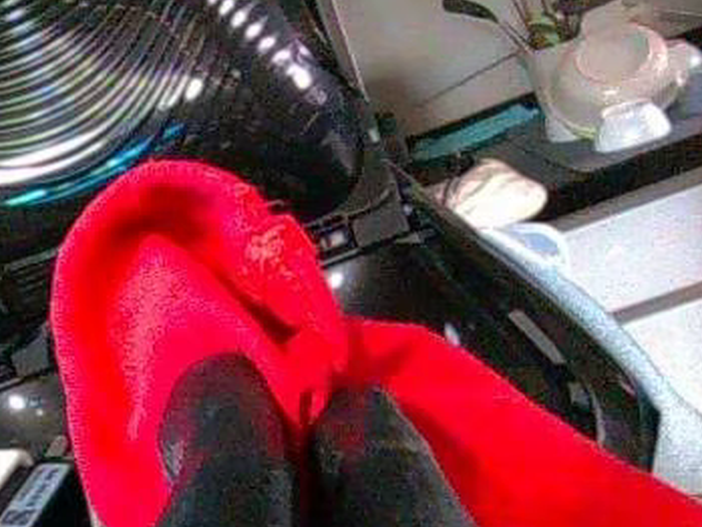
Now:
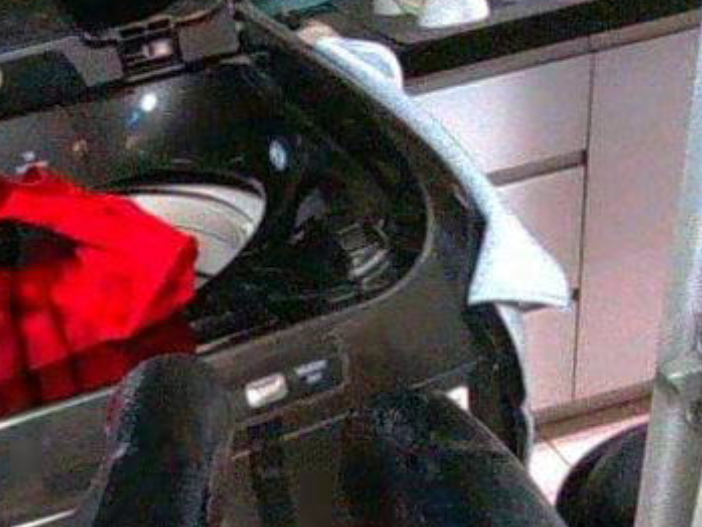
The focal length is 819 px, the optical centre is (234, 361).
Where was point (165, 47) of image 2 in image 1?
[341, 237]
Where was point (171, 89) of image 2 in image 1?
[349, 273]
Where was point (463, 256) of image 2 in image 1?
[639, 448]
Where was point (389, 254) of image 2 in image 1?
hidden
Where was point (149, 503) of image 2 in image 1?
on the gripper
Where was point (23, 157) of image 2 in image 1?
hidden
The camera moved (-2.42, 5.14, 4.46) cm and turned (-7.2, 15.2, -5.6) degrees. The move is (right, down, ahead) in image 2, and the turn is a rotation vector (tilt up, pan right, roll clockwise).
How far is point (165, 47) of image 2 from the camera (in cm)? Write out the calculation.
In image 1: (341, 237)
Lens distortion: small
With the camera's turn undone = (341, 237) rotated by (7.2, -15.2, 5.6) degrees = (140, 130)
Disparity in y = 130 - 47 = 83 px
Pixels from centre = 130 - 361 = -231 px
Depth = (focal length × move down - pixels from centre × move ahead) / disparity = (819 × 5.14 - (-231) × 4.46) / 83 = (4209.66 - (-1030.26)) / 83 = 5239.92 / 83 = 63.1 cm
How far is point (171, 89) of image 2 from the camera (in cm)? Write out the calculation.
In image 1: (349, 273)
Lens distortion: small
With the camera's turn undone = (349, 273) rotated by (7.2, -15.2, 5.6) degrees = (144, 168)
Disparity in y = 168 - 89 = 79 px
Pixels from centre = 168 - 361 = -193 px
Depth = (focal length × move down - pixels from centre × move ahead) / disparity = (819 × 5.14 - (-193) × 4.46) / 79 = (4209.66 - (-860.78)) / 79 = 5070.44 / 79 = 64.2 cm
